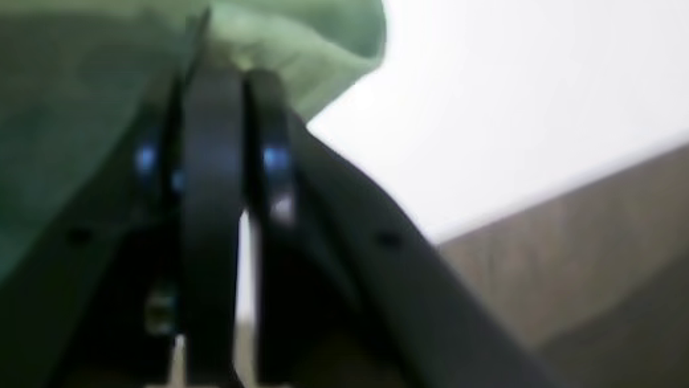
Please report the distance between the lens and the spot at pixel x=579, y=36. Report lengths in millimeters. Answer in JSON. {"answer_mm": 207}
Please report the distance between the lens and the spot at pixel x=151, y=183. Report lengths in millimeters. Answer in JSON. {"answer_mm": 90}
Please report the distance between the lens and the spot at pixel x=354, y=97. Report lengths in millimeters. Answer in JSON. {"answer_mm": 181}
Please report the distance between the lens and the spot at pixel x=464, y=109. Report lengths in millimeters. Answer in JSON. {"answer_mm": 198}
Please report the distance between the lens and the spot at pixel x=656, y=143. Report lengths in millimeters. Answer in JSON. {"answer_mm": 237}
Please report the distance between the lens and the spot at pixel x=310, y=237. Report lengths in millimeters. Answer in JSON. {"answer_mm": 85}
